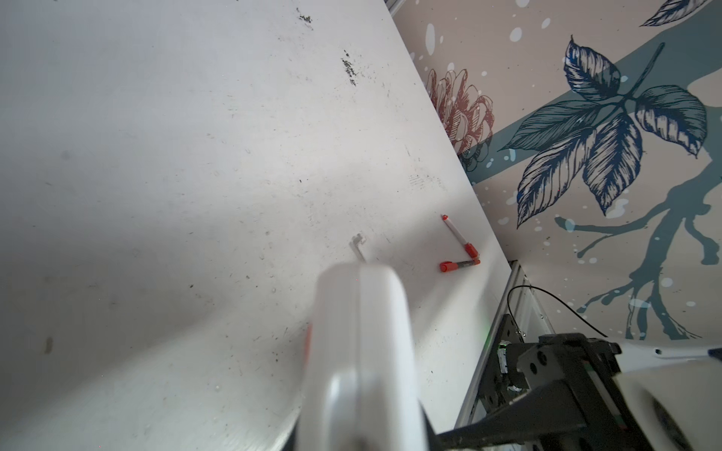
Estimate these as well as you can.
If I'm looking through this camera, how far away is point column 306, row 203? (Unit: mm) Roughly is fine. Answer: Roughly 275 millimeters
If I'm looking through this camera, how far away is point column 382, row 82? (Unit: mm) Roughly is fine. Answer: Roughly 486 millimeters
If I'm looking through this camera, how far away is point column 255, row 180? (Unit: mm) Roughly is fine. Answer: Roughly 244 millimeters
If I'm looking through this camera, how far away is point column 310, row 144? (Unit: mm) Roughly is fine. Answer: Roughly 308 millimeters
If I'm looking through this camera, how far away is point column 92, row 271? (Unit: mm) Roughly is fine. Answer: Roughly 153 millimeters
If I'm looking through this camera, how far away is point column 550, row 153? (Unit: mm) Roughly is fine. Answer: Roughly 559 millimeters
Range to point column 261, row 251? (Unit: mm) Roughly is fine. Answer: Roughly 226 millimeters
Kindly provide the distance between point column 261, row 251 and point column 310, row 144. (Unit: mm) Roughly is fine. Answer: Roughly 141 millimeters
